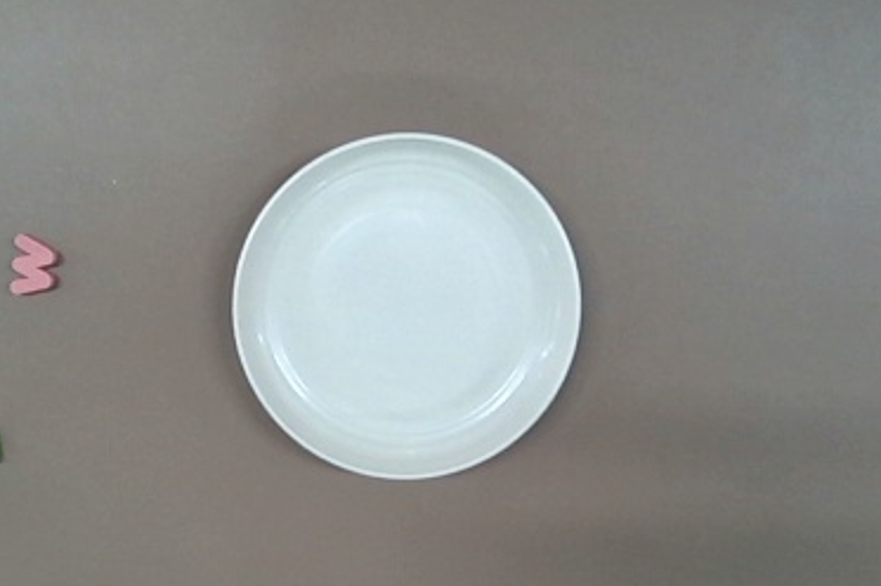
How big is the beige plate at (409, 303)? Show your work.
True span ≈ 19.9 cm
Edges: (232, 305), (582, 305)
Span in the image = 582 - 232 = 350 px
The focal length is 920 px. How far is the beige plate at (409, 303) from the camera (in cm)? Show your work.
Depth = focal length * true span / span in the image = 920 * 19.9 / 350 = 52.3 cm
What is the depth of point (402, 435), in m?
0.55
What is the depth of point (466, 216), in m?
0.53
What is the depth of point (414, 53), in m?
0.52
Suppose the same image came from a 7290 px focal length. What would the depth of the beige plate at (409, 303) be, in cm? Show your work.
Depth = focal length * true span / span in the image = 7290 * 19.9 / 350 = 414.5 cm
